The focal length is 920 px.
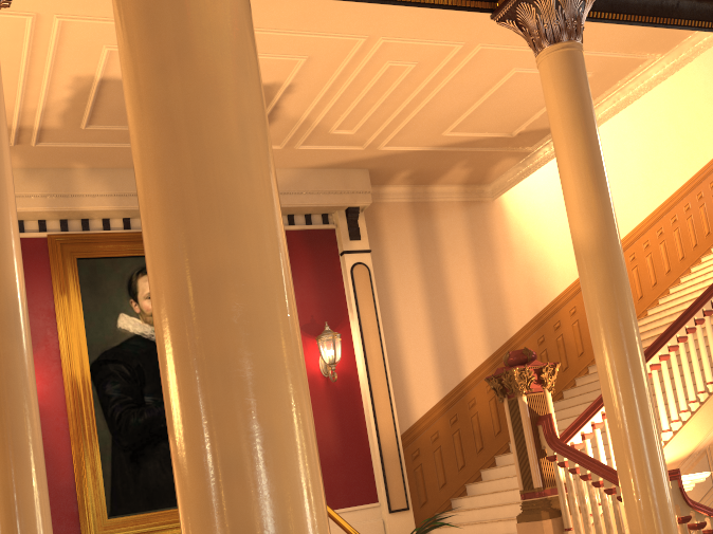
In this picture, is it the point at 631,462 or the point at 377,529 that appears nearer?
the point at 631,462

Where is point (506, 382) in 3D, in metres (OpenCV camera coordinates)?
(1.29, 0.98, 7.74)

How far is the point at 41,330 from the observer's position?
9876mm

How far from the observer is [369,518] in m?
10.7

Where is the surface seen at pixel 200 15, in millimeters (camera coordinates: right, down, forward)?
(-382, -598, 2316)

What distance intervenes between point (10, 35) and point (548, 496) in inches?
226

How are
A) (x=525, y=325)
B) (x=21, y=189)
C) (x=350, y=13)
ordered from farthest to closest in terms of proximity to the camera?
(x=525, y=325) → (x=21, y=189) → (x=350, y=13)

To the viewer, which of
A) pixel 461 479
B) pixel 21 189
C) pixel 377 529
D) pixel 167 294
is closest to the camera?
pixel 167 294

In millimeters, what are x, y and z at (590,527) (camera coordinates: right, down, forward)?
(1901, 2064, 7107)

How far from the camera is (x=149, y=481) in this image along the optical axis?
979cm

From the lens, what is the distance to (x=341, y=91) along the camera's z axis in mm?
9460

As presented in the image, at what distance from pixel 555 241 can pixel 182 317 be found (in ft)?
38.3

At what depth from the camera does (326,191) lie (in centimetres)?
1133

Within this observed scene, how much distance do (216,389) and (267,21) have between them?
6419 mm

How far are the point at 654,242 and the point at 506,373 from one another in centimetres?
722

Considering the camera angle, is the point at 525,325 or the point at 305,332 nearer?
the point at 305,332

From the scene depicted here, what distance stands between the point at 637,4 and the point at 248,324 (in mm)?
7143

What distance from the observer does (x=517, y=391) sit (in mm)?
7662

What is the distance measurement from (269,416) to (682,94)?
14.5 metres

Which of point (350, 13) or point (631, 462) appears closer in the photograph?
point (631, 462)

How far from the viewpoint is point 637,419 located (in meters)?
6.50

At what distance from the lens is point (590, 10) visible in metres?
8.08

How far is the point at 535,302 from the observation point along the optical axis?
12855 mm
